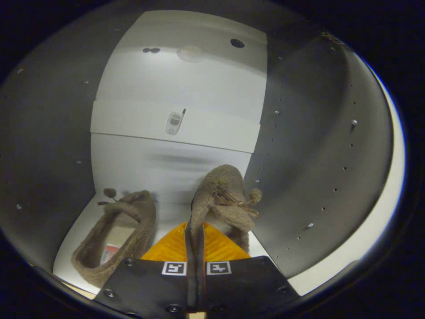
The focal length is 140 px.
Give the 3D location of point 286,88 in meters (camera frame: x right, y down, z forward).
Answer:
(0.145, -0.154, 0.220)

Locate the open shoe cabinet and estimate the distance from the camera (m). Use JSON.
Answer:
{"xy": [140, 164], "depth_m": 0.258}

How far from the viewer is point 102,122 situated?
205 millimetres

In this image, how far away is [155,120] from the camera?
9.39 inches

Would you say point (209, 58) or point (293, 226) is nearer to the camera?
point (293, 226)

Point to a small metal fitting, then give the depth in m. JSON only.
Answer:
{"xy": [174, 122], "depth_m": 0.251}

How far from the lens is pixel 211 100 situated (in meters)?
0.258

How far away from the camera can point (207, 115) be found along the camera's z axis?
0.265 m

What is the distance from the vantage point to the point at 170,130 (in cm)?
25.3

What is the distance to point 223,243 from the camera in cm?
9.8

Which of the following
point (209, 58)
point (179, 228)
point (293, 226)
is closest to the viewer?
point (179, 228)

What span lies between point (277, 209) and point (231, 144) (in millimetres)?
171

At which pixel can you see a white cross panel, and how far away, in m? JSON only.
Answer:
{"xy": [219, 133], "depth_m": 0.283}

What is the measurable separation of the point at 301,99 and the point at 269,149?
0.418 ft

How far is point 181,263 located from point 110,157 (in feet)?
0.858

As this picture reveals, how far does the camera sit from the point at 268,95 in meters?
0.273

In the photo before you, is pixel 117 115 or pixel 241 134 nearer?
pixel 117 115

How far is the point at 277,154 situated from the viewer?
24.5 centimetres

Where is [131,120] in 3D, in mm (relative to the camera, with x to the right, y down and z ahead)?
(-144, -85, 224)

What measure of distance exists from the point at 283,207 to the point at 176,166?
0.215 metres
